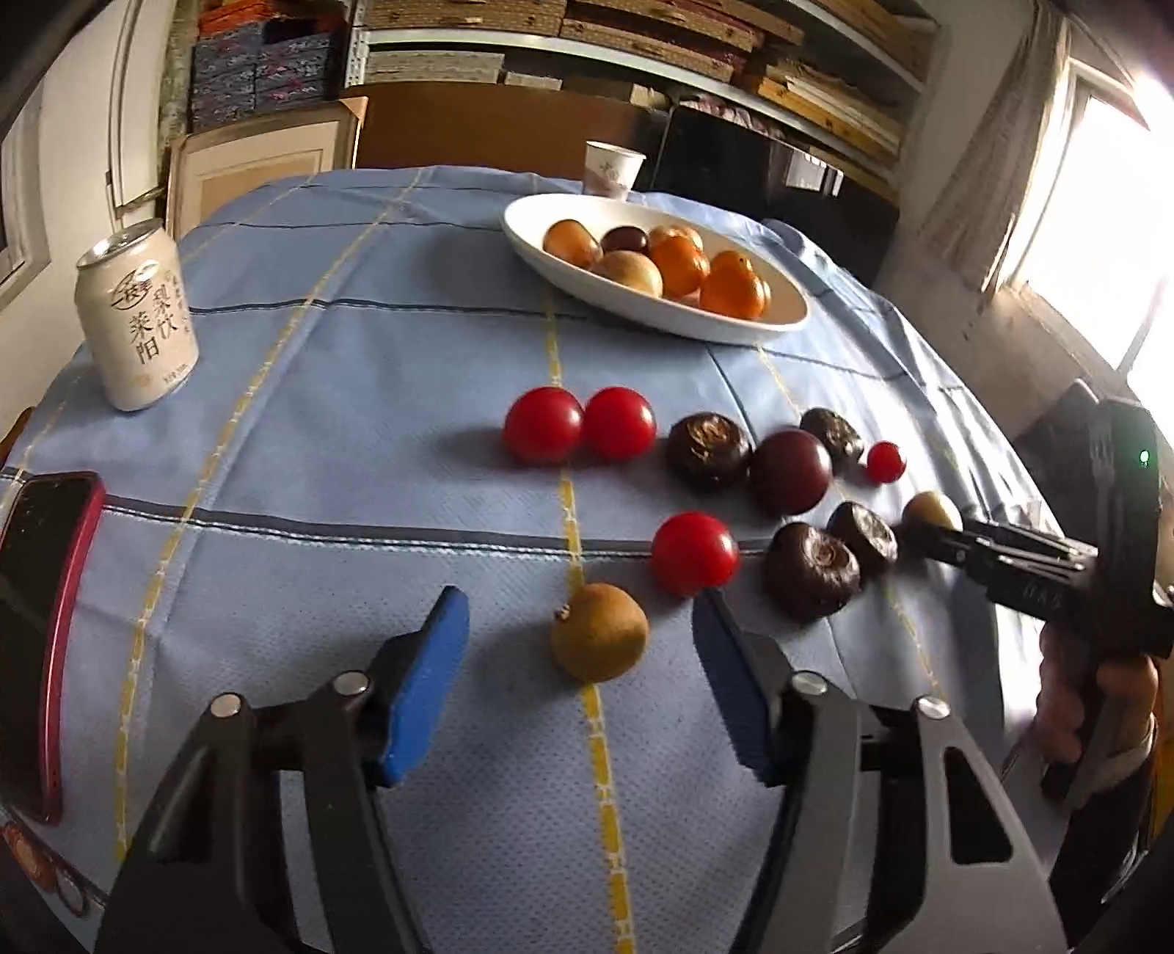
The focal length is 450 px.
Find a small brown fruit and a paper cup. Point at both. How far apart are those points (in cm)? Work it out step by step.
Small brown fruit: pixel (600, 633), depth: about 11.9 cm
Paper cup: pixel (613, 169), depth: about 43.0 cm
Offset in the image plane: about 40.6 cm
Depth offset = 43.0 - 11.9 = 31.1 cm
Total distance = sqrt(offset in the image plane^2 + depth offset^2) = sqrt(40.6^2 + 31.1^2) = 51.1 cm
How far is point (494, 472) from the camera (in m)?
0.178
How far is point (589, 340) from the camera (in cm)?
25.7
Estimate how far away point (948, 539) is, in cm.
16.9
